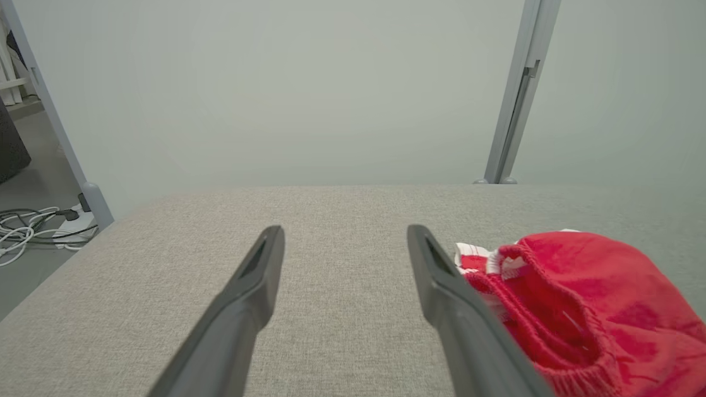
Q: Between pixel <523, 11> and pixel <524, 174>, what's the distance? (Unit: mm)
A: 351 millimeters
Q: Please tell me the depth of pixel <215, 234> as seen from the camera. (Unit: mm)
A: 331 millimeters
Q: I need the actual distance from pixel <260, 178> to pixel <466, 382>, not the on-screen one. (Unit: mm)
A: 701 millimeters
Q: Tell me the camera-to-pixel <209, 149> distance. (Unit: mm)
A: 678 millimeters
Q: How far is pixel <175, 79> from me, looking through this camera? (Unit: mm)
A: 600 millimeters
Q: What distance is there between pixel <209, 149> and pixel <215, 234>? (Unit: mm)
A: 412 millimeters
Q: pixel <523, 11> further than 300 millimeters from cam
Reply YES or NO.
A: YES
